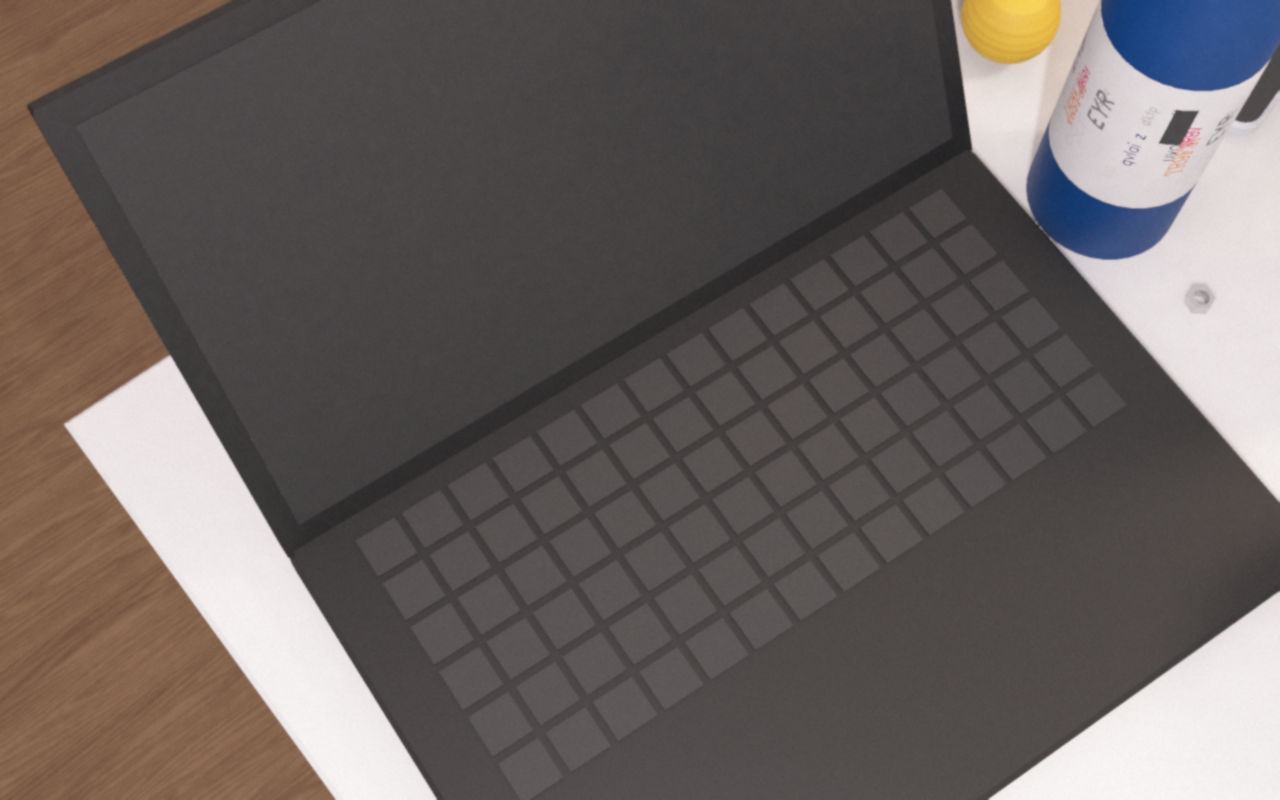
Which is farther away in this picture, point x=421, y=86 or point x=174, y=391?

Point x=174, y=391.

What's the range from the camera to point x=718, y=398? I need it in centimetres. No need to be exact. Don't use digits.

Sixty-three centimetres.

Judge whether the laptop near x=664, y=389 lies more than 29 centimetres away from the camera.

Yes.

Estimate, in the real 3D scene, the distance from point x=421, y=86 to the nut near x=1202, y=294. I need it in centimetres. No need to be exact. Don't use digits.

Thirty-two centimetres.

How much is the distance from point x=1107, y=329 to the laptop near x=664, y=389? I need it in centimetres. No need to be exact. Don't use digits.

Seventeen centimetres.

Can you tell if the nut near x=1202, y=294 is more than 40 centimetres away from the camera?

Yes.

